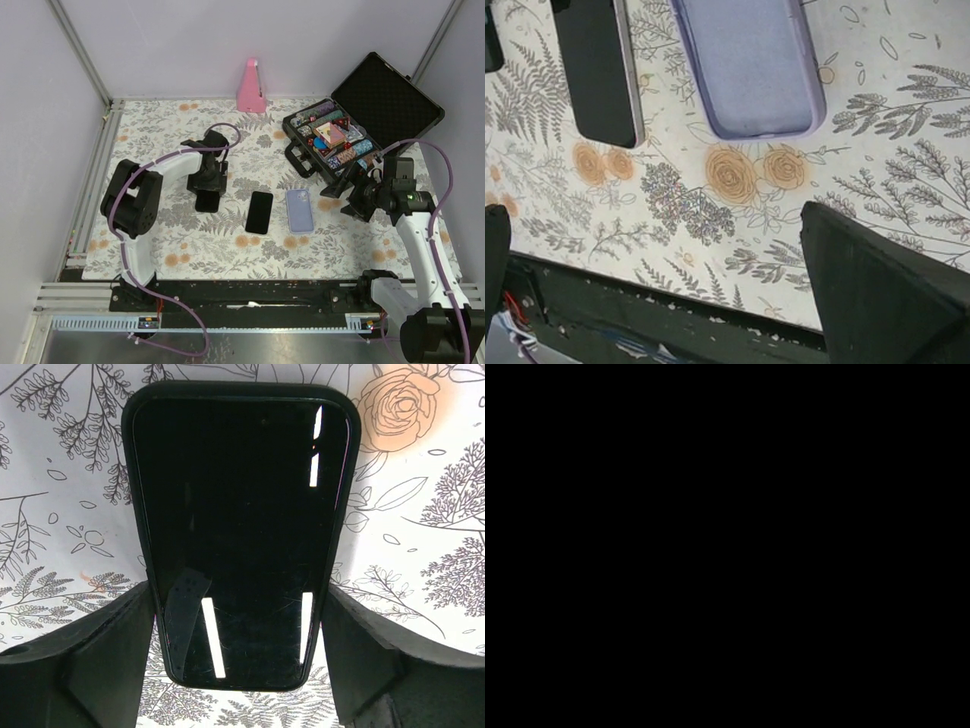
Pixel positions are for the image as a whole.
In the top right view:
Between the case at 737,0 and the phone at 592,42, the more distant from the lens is the phone.
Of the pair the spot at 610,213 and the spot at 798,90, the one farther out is the spot at 610,213.
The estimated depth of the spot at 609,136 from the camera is 38.3cm.
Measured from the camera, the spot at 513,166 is 50.3cm away.
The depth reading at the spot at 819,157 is 29.5cm.
